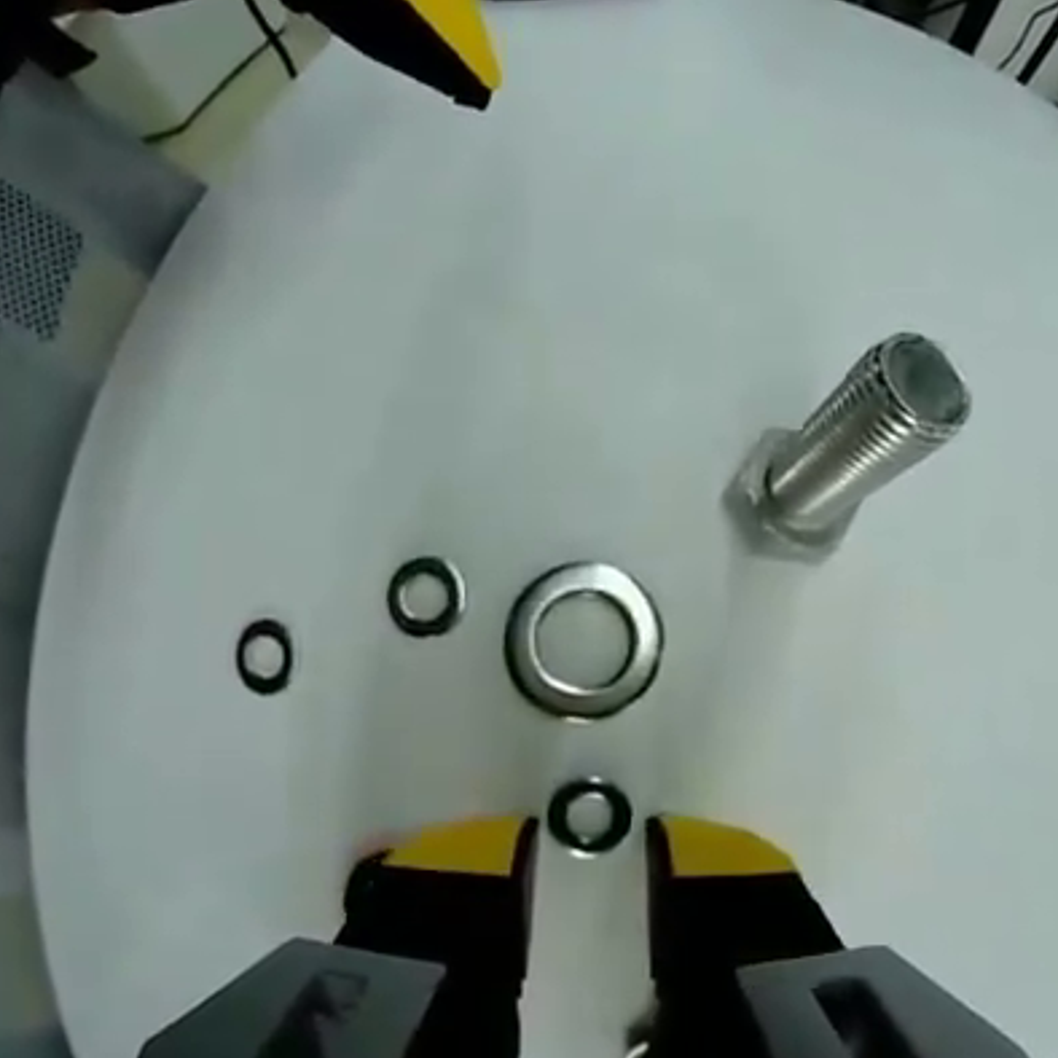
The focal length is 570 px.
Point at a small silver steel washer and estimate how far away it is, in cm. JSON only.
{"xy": [608, 584], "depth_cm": 13.2}
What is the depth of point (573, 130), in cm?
16.5
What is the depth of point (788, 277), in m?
0.15
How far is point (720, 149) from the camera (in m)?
0.16
